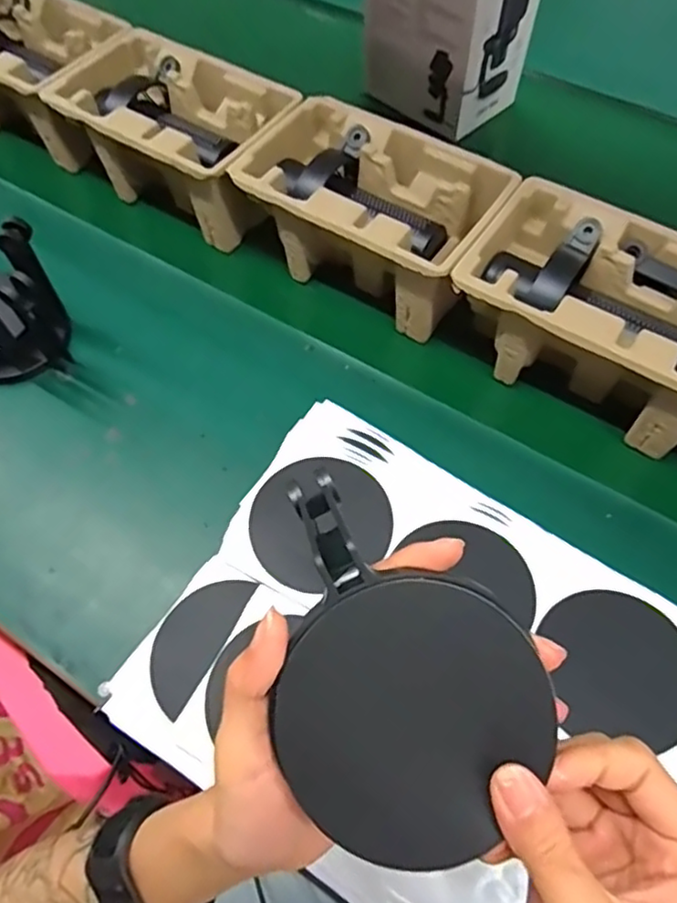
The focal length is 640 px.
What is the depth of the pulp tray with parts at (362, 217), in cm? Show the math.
Edges: (247, 149), (462, 256)
Physical span ≈ 22.7 cm
Apparent span = √((462 - 247)² + (256 - 149)²) = 240 px
Distance = focal length · physical span / apparent span = 640 · 22.7 / 240 = 60.5 cm
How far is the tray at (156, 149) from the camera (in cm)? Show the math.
Edges: (41, 92), (301, 97)
Physical span ≈ 26.8 cm
Apparent span = √((301 - 41)² + (97 - 92)²) = 260 px
Distance = focal length · physical span / apparent span = 640 · 26.8 / 260 = 66.0 cm
